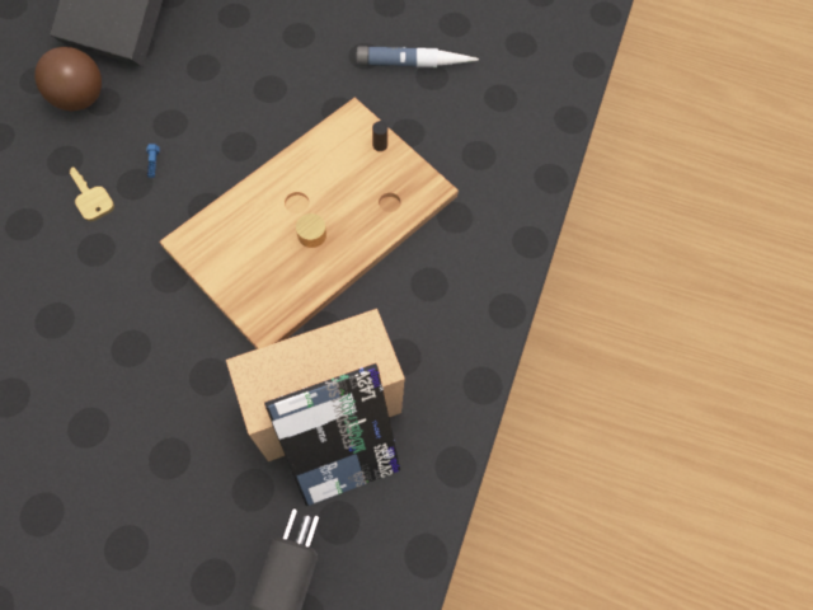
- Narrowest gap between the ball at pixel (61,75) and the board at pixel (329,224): 117mm
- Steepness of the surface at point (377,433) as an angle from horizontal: 67 degrees
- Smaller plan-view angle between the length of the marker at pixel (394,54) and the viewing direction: 87 degrees
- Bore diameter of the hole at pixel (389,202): 15mm
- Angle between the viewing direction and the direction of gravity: 23 degrees
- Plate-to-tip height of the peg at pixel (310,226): 12mm
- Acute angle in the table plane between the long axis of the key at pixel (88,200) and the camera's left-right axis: 55 degrees
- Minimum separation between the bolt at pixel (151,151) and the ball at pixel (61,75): 51mm
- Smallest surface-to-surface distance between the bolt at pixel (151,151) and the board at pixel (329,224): 46mm
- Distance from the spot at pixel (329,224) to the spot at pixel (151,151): 138mm
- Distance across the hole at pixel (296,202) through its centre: 17mm
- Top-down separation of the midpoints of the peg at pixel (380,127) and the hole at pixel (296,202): 73mm
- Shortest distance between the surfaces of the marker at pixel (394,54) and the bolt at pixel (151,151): 157mm
